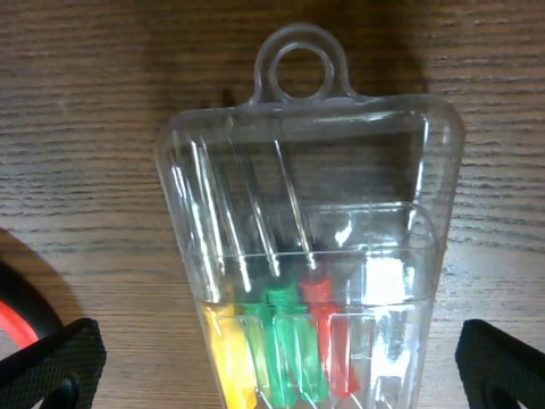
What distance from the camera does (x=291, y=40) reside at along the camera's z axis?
0.296ft

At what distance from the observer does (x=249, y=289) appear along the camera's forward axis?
113 millimetres

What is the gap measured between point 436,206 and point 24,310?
145 mm

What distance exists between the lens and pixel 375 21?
0.087 m

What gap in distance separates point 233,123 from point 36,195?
0.231ft

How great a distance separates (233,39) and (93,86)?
4.0 cm

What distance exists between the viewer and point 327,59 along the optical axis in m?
0.092

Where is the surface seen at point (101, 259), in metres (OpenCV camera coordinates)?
(-0.060, 0.019, 0.129)

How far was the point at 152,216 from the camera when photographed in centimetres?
11.9

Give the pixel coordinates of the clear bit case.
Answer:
(304, 273)

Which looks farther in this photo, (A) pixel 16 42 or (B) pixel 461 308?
(B) pixel 461 308

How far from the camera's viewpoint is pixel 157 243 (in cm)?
12.4

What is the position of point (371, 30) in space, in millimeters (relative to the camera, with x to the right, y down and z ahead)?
(24, -42, 88)

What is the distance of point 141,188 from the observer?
0.373ft

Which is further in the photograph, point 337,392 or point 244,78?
point 337,392

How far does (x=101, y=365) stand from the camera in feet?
0.316

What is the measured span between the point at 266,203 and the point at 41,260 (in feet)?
0.281

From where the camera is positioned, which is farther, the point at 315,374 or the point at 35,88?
the point at 315,374
